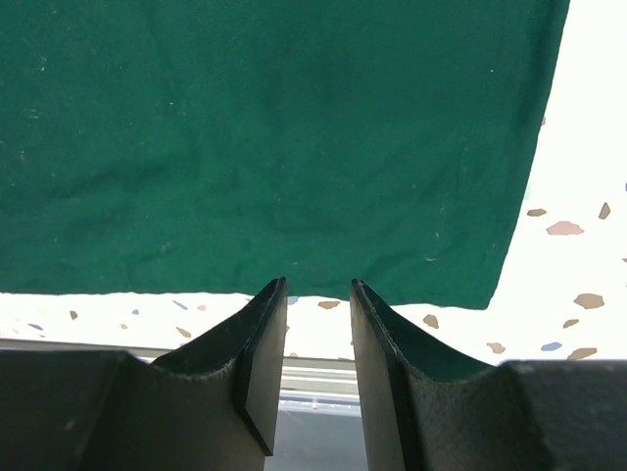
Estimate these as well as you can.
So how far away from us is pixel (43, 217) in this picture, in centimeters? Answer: 27.8
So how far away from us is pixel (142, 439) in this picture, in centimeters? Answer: 3.8
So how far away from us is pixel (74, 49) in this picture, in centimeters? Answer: 19.5
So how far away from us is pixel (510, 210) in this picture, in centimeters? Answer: 21.6
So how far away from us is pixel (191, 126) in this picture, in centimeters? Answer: 21.4
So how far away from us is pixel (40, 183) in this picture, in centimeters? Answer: 25.7
